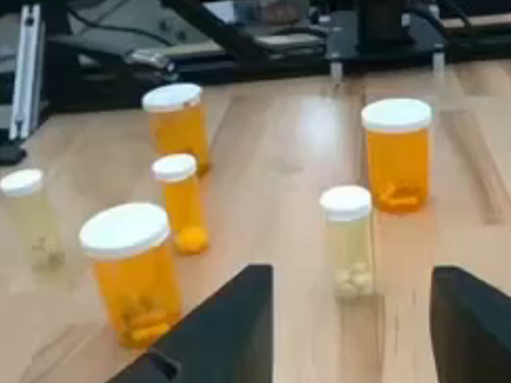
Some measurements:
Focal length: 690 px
Compared with the spot now at the image centre, does the bottle at <171, 169> slip out of the picture later or earlier when the camera turns right?
1: later
2: earlier
2
If air were blown at the bottle at <171, 169> from the photo's middle outward, which way would the bottle at <171, 169> be pushed, left or right?
1: left
2: right
1
